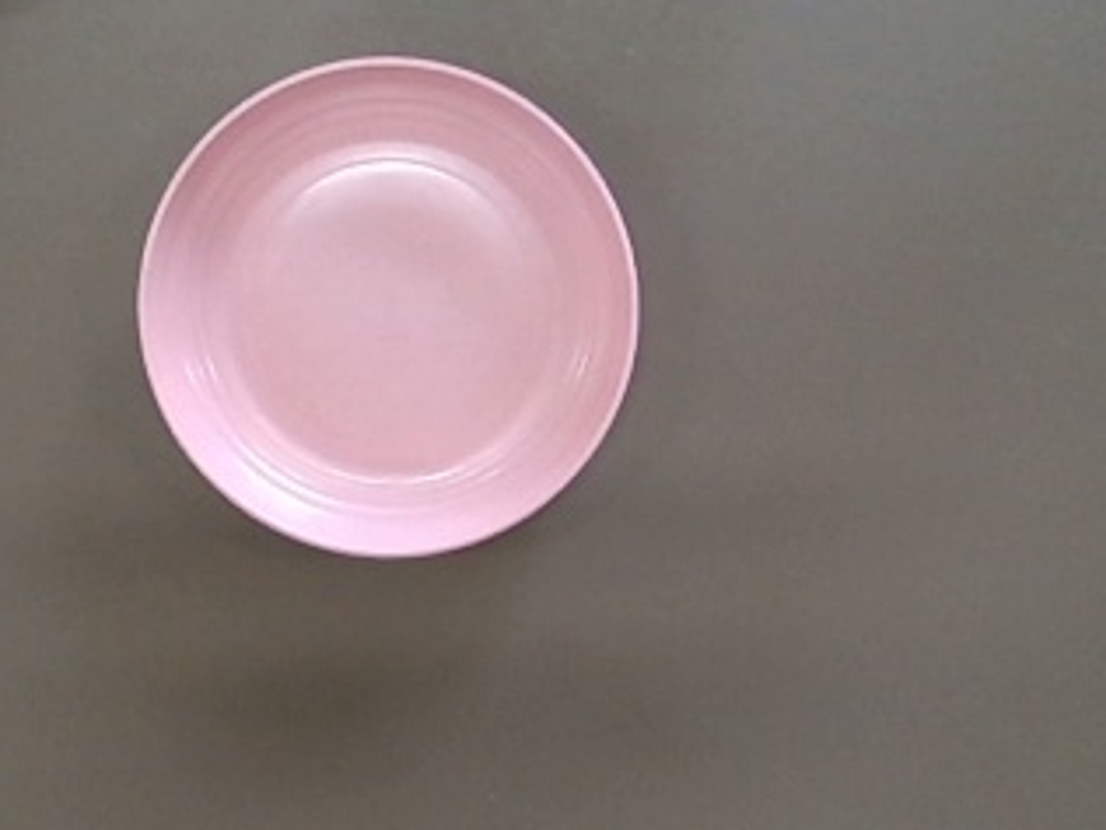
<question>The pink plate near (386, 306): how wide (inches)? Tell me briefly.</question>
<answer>To fit around the pink plate near (386, 306), the fingers should spread 7.9 inches.</answer>
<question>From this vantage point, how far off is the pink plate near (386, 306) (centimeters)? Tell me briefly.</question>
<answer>From the viewpoint of this photo, the pink plate near (386, 306) is 56.1 centimeters away.</answer>
